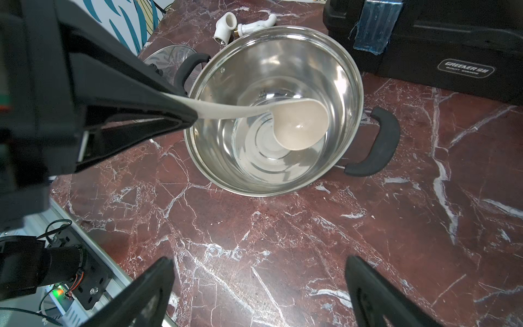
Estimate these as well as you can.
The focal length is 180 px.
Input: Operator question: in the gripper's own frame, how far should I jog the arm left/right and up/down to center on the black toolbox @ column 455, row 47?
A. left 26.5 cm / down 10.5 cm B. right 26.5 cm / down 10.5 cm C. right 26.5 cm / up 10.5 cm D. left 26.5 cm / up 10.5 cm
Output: C
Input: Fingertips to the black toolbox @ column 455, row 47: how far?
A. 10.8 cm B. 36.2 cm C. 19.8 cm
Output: B
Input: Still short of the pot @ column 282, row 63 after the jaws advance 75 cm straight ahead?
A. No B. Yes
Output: A
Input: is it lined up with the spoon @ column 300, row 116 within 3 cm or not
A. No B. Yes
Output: A
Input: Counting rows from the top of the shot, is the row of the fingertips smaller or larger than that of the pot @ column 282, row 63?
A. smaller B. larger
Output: B
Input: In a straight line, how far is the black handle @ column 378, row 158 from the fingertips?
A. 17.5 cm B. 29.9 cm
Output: A
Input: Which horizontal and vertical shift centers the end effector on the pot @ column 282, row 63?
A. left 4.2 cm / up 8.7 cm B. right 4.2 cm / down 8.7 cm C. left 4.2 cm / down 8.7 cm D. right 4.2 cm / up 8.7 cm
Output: D
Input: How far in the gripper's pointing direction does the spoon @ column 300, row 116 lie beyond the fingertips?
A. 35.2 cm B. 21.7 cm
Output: B
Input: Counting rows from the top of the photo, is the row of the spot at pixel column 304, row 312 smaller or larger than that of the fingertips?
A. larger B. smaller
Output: A
